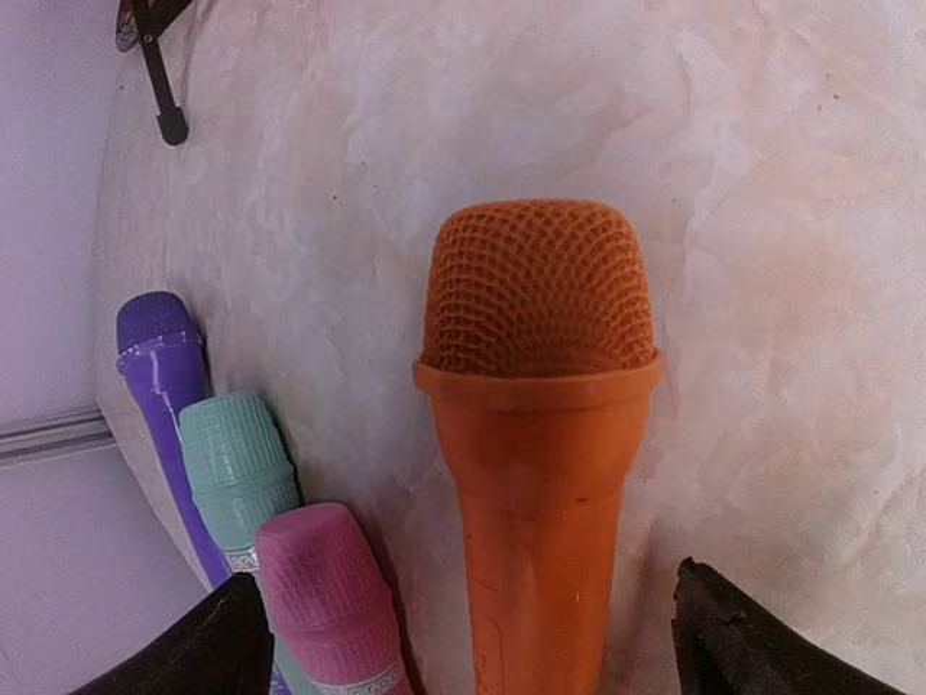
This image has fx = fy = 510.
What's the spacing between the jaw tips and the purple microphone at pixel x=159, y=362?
Looks like 200 millimetres.

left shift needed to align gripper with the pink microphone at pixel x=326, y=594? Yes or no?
yes

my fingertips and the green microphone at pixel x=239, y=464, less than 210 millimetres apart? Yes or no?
yes

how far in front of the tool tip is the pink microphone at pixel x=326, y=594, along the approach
That'd be 37 millimetres.

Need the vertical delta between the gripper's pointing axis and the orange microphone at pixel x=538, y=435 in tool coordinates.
39 millimetres up.

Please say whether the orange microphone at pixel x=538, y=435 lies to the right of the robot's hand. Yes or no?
yes

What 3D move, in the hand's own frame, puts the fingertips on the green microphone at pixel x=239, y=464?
Move 87 millimetres left, 32 millimetres down and 80 millimetres forward.

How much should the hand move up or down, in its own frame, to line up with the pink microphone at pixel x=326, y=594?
The TCP, moving up or down in the gripper's frame to center on the pink microphone at pixel x=326, y=594, needs to go 51 millimetres down.

